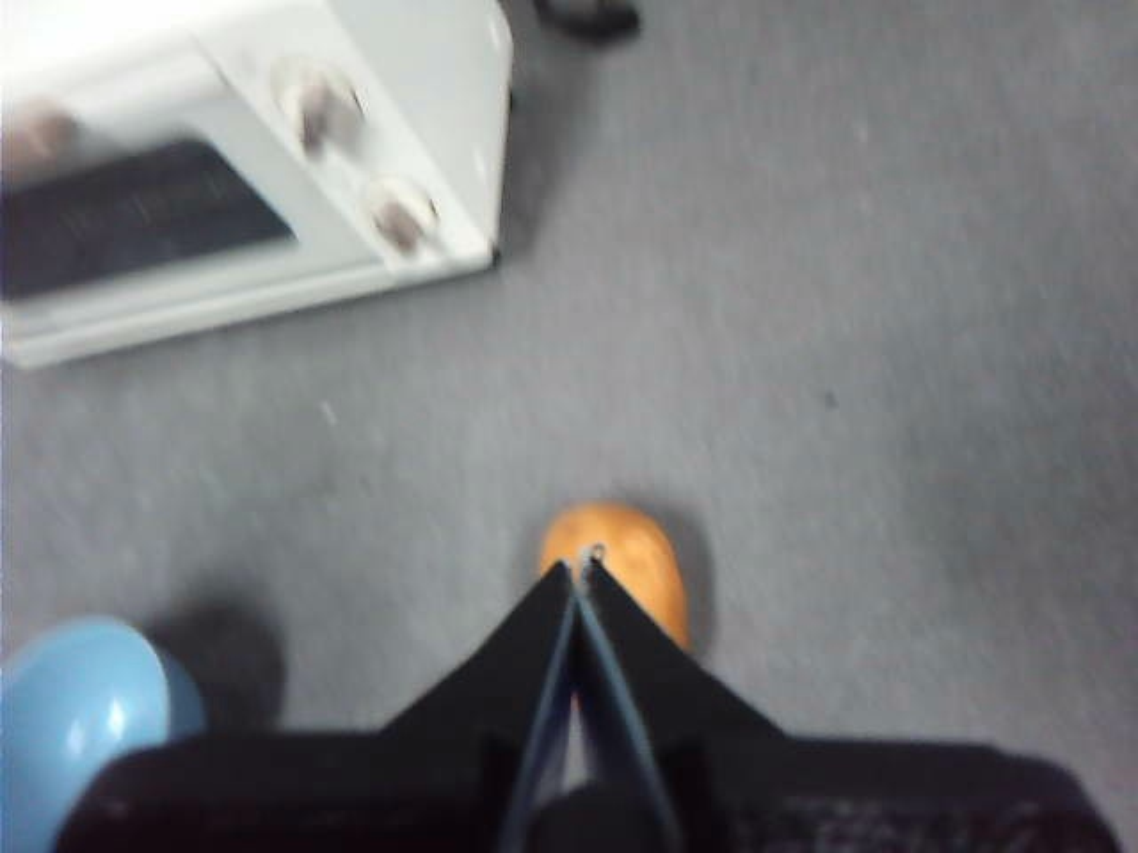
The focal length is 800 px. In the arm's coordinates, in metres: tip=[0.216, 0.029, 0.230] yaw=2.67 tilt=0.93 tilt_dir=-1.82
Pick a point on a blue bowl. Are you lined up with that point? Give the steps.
Blue bowl: at (93, 693)
Spot straight below the gripper: (738, 761)
Offset right in the image: about -0.316 m
Offset up in the image: about 0.039 m
Image right, in the arm's axes = (cos(yaw), sin(yaw)) = (cos(2.67), sin(2.67)) = (-0.891, 0.454)
Image up, in the arm's axes = (-sin(yaw), cos(yaw)) = (-0.454, -0.891)
Move = offset right * image right + offset up * image up = -0.316 * (-0.891, 0.454) + 0.039 * (-0.454, -0.891) = (0.264, -0.178) m
Target = tip + move = (0.216, 0.029) + (0.264, -0.178) = (0.480, -0.149) m
Length of the move = sqrt(0.264^2 + (-0.178)^2) = 0.318 m
Lined up (within 0.02 m)? 0.318 >= 0.02, so no
